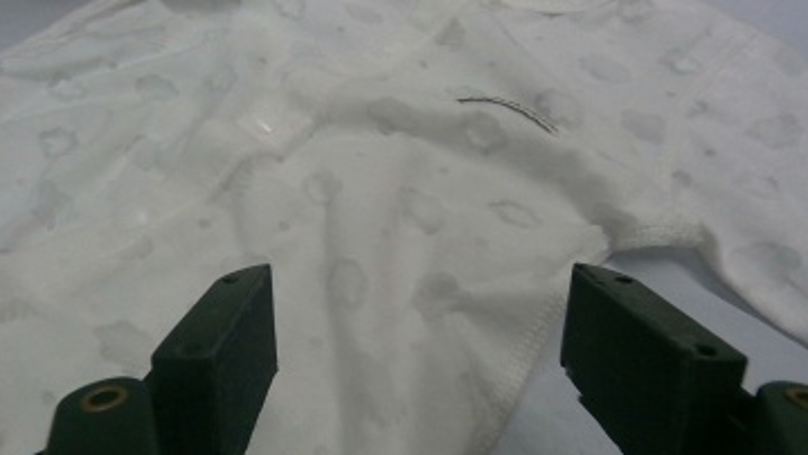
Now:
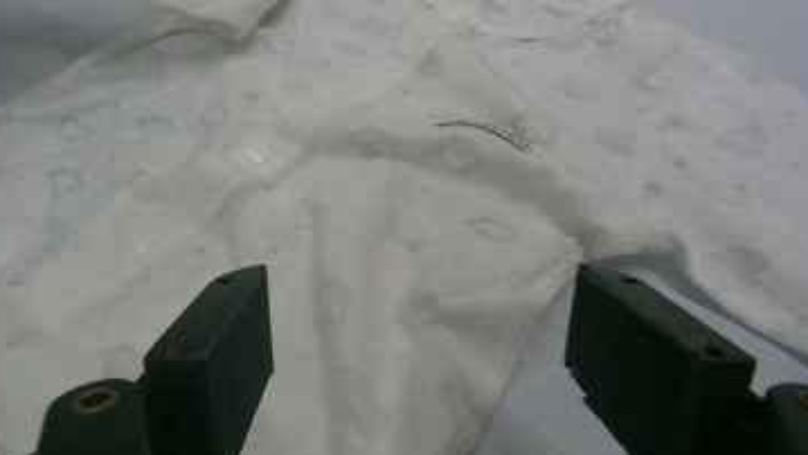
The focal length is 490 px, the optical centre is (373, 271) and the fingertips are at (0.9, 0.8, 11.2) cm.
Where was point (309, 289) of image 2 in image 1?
[321, 268]
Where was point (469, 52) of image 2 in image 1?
[491, 25]
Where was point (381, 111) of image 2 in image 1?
[398, 83]
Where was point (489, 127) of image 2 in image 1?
[514, 105]
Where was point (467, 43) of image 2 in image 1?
[489, 15]
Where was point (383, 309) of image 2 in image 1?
[400, 294]
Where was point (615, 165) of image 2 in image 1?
[643, 151]
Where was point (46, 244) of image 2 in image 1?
[37, 210]
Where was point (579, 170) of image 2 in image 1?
[606, 155]
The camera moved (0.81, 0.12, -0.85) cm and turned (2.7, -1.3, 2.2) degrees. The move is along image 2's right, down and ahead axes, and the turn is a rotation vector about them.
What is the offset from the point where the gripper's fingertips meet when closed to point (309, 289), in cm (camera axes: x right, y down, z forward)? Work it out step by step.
Same point in image 1: (321, 268)
Lens distortion: small
With the camera's turn undone = (321, 268) rotated by (-2.7, 1.3, -2.2) degrees = (333, 293)
Parallax in x = 333 - 309 = 24 px
Pixels from centre = 333 - 373 = -40 px
Depth = (focal length * move right - pixels from centre * move ahead) / parallax = (490 * 0.81 - (-40) * (-0.85)) / 24 = (396.9 - 34) / 24 = 362.9 / 24 = 15.1 cm
Right of the camera = (x - centre x) * depth / focal length = (309 - 373) * 15.1 / 490 = -2.0 cm
Down from the camera = (y - centre y) * depth / focal length = (289 - 271) * 15.1 / 490 = 0.6 cm
From the fingertips = (right, down, depth) - fingertips = (-2.0, 0.6, 15.1) - (0.9, 0.8, 11.2) = (-2.9, -0.2, 3.9) cm
Would closing now pinch that exact spot? no
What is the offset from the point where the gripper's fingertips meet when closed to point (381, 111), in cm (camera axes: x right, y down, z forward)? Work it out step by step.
Same point in image 1: (398, 83)
Lens distortion: small
With the camera's turn undone = (398, 83) rotated by (-2.7, 1.3, -2.2) degrees = (402, 108)
Parallax in x = 402 - 381 = 21 px
Pixels from centre = 402 - 373 = 29 px
Depth = (focal length * move right - pixels from centre * move ahead) / parallax = (490 * 0.81 - 29 * (-0.85)) / 21 = (396.9 - (-24.65)) / 21 = 421.55 / 21 = 20.1 cm
Right of the camera = (x - centre x) * depth / focal length = (381 - 373) * 20.1 / 490 = 0.3 cm
Down from the camera = (y - centre y) * depth / focal length = (111 - 271) * 20.1 / 490 = -6.6 cm
From the fingertips = (right, down, depth) - fingertips = (0.3, -6.6, 20.1) - (0.9, 0.8, 11.2) = (-0.6, -7.4, 8.9) cm
Would closing now pinch that exact spot? no
